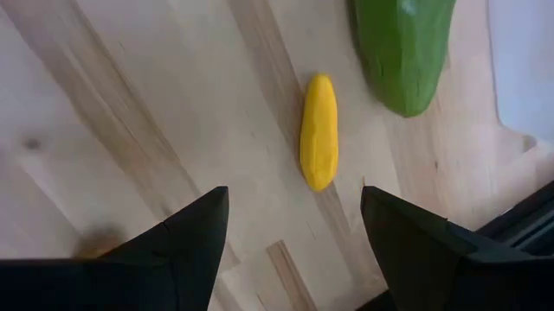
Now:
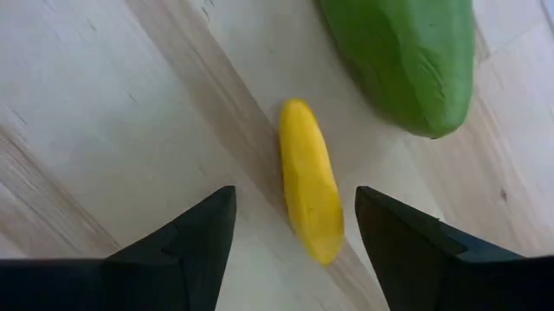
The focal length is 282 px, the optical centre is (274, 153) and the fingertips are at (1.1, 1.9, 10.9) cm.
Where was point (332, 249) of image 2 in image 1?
[327, 180]
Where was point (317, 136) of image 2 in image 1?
[333, 105]
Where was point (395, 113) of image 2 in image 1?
[384, 98]
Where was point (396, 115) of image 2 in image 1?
[385, 99]
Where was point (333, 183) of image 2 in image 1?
[336, 138]
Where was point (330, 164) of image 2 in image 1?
[337, 126]
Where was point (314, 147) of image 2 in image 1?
[330, 112]
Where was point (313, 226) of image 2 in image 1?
[318, 164]
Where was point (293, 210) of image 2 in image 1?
[305, 152]
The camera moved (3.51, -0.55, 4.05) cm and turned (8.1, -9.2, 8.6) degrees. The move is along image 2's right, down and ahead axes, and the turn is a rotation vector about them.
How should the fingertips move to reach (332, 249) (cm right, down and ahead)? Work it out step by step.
Same point in image 1: (327, 180)
Lens distortion: small
With the camera's turn undone = (327, 180) rotated by (-8.1, 9.2, -8.6) degrees = (384, 211)
Parallax in x = 384 - 332 = 52 px
Pixels from centre = 384 - 274 = 110 px
Depth = (focal length × move right - pixels from centre × move ahead) / parallax = (282 × 3.51 - 110 × 4.05) / 52 = (989.82 - 445.5) / 52 = 544.32 / 52 = 10.5 cm
Right of the camera = (x - centre x) × depth / focal length = (332 - 274) × 10.5 / 282 = 2.2 cm
Down from the camera = (y - centre y) × depth / focal length = (249 - 153) × 10.5 / 282 = 3.6 cm
From the fingertips = (right, down, depth) - fingertips = (2.2, 3.6, 10.5) - (1.1, 1.9, 10.9) = (1.1, 1.7, -0.4) cm
Would closing now pinch that exact spot? maybe
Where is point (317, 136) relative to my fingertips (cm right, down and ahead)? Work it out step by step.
Same point in image 1: (333, 105)
Lens distortion: small
With the camera's turn undone = (333, 105) rotated by (-8.1, 9.2, -8.6) degrees = (376, 132)
Parallax in x = 376 - 317 = 59 px
Pixels from centre = 376 - 274 = 102 px
Depth = (focal length × move right - pixels from centre × move ahead) / parallax = (282 × 3.51 - 102 × 4.05) / 59 = (989.82 - 413.1) / 59 = 576.72 / 59 = 9.8 cm
Right of the camera = (x - centre x) × depth / focal length = (317 - 274) × 9.8 / 282 = 1.5 cm
Down from the camera = (y - centre y) × depth / focal length = (136 - 153) × 9.8 / 282 = -0.6 cm
From the fingertips = (right, down, depth) - fingertips = (1.5, -0.6, 9.8) - (1.1, 1.9, 10.9) = (0.4, -2.5, -1.1) cm
Would closing now pinch that exact spot? no
